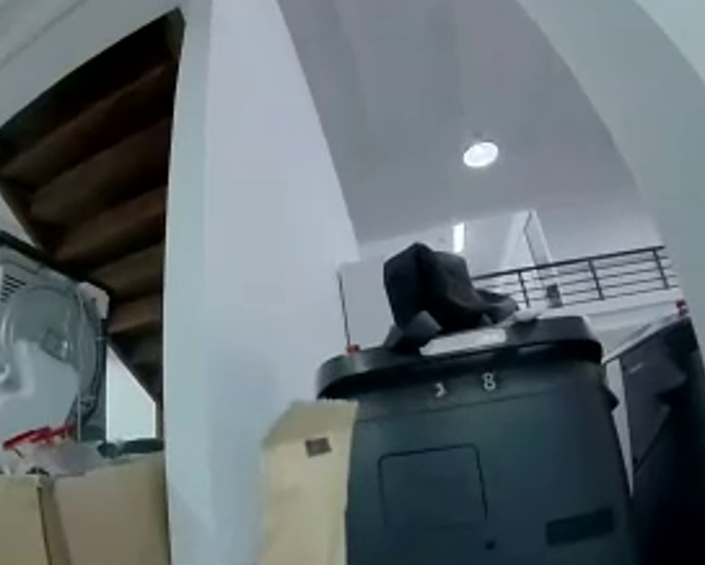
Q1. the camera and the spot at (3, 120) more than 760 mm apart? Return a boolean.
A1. true

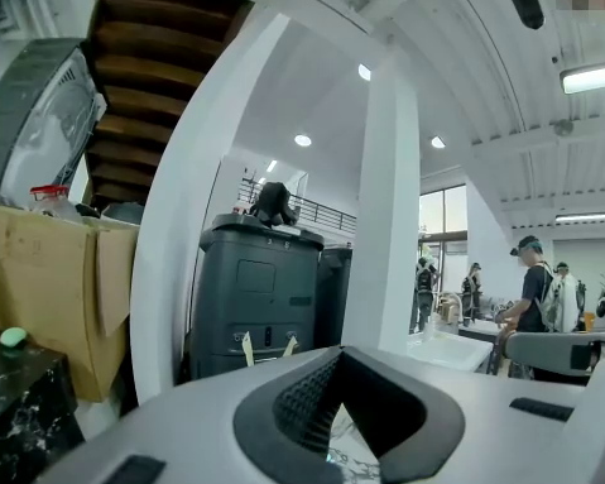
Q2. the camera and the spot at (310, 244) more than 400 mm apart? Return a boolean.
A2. true

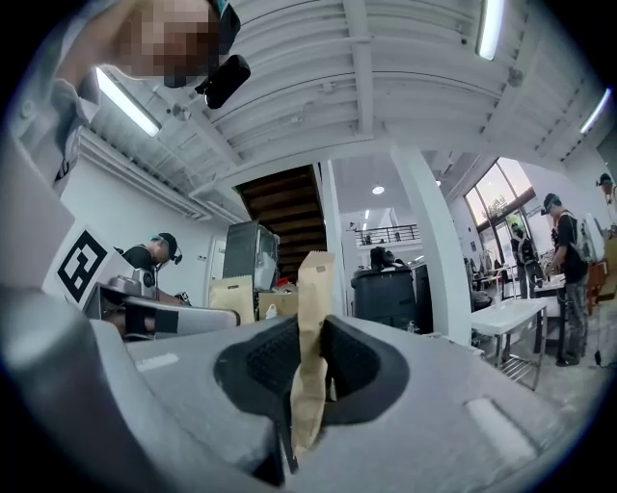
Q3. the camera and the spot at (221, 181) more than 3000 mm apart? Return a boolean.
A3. false

